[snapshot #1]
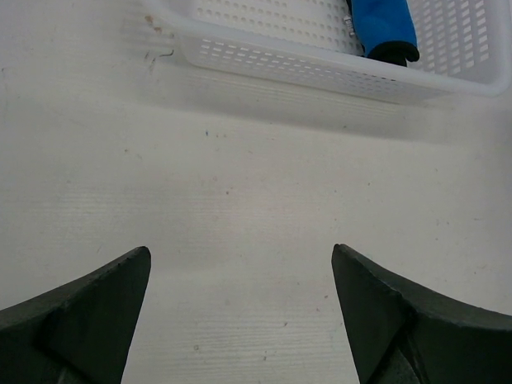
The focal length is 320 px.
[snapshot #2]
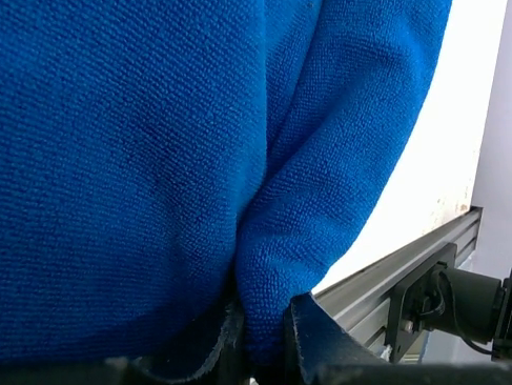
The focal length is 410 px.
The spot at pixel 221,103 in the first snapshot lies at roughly 13.0 inches from the camera.
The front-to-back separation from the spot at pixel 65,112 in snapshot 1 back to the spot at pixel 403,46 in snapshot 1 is 1.8 inches.
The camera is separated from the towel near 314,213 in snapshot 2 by 4.6 inches.
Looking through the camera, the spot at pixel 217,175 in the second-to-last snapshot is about 12.5 inches away.
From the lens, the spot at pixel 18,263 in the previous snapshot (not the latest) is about 10.2 inches away.
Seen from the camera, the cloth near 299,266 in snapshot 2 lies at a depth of 4.5 inches.
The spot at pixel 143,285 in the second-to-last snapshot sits 5.4 inches from the camera.
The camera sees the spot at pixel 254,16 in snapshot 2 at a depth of 3.8 inches.
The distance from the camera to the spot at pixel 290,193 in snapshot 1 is 13.2 inches.
